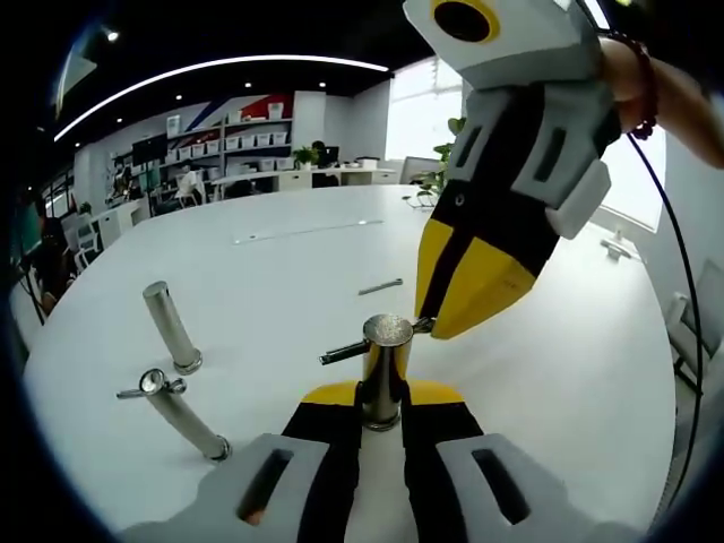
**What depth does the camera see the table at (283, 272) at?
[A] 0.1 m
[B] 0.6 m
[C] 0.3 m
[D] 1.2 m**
C

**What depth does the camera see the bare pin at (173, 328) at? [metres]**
0.1 m

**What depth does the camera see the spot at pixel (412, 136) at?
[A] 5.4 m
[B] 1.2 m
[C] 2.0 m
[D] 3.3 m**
D

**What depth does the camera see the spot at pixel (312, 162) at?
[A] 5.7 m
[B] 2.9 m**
B

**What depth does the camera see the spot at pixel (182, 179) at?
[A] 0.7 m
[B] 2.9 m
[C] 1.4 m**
B

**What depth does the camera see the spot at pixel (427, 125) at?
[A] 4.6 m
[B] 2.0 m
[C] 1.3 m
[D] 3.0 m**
D

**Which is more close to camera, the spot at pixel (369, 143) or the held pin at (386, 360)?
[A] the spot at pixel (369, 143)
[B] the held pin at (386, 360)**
B

